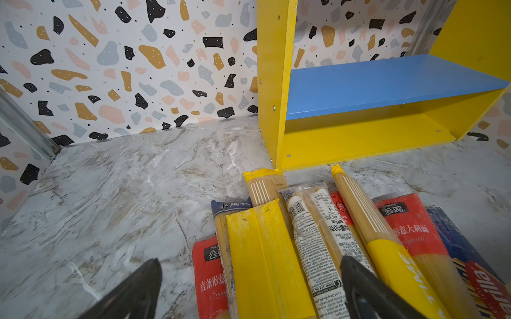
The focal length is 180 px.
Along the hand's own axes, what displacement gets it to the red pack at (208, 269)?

left: 6.2 cm; down: 15.4 cm; forward: 11.3 cm

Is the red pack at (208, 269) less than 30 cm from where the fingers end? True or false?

true

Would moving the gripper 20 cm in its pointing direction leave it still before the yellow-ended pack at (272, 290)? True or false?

false

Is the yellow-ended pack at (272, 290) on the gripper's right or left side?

right

